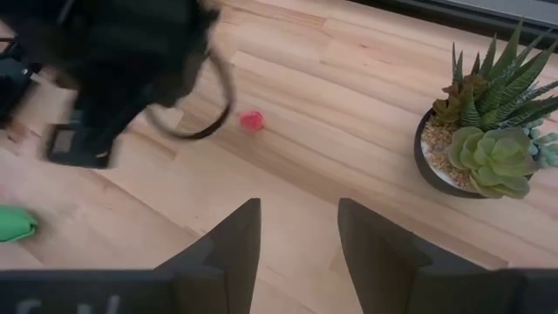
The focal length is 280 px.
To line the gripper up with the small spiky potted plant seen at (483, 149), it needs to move 16.6 centimeters to the right.
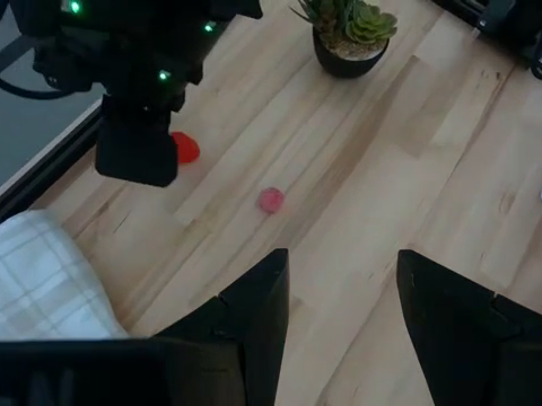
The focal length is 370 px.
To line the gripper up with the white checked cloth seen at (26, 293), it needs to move 27.3 centimeters to the left.
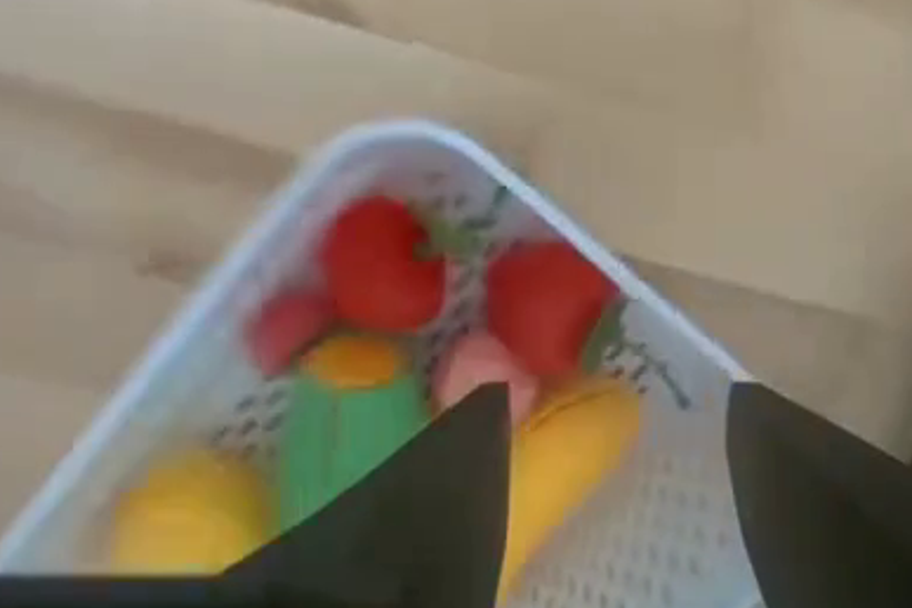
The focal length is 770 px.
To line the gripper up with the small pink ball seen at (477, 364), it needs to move 3.6 centimeters to the left.
